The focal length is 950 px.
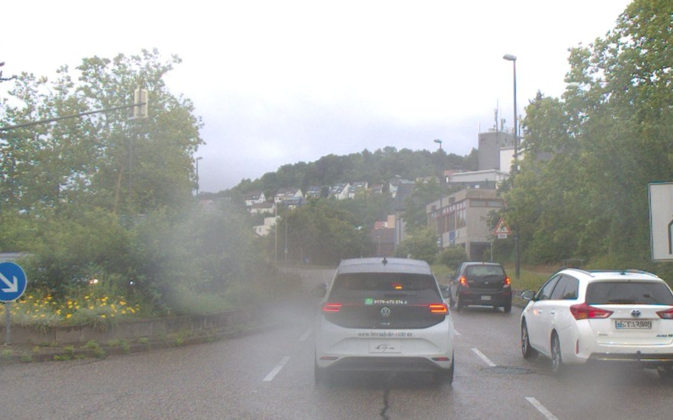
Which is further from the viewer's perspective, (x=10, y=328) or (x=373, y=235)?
(x=10, y=328)

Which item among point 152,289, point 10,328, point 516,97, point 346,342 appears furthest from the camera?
point 516,97

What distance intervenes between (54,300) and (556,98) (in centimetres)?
2451

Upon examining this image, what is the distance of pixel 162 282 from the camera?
17.3m

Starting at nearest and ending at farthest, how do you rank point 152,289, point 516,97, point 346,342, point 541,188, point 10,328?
point 346,342 < point 10,328 < point 152,289 < point 541,188 < point 516,97

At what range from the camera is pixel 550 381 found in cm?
1216

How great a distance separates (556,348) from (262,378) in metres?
4.17

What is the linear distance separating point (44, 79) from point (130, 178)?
10.3 metres

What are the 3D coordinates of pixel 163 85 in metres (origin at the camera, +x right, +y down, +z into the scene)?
(-12.41, -8.51, 70.46)

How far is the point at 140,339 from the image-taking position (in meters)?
16.3

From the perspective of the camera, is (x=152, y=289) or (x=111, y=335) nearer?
(x=111, y=335)

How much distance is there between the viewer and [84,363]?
46.4ft

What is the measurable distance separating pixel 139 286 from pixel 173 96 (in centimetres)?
6037

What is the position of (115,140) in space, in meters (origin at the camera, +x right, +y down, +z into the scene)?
(-15.12, -4.48, 67.25)

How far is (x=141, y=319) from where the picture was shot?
16663 mm

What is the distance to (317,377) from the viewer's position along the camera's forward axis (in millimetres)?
11198

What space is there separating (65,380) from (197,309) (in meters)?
6.03

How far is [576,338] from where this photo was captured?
39.6 ft

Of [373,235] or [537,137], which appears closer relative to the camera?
[373,235]

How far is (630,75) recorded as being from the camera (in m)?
37.2

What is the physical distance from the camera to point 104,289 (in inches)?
648

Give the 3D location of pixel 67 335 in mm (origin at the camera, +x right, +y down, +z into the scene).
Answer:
(-4168, 1876, 15133)

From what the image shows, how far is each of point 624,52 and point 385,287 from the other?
97.2 ft
